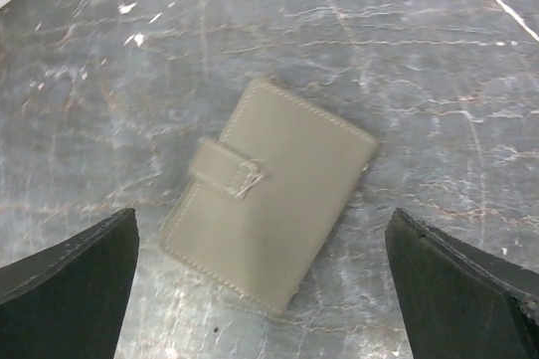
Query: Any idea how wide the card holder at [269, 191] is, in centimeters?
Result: Around 8.2 centimetres.
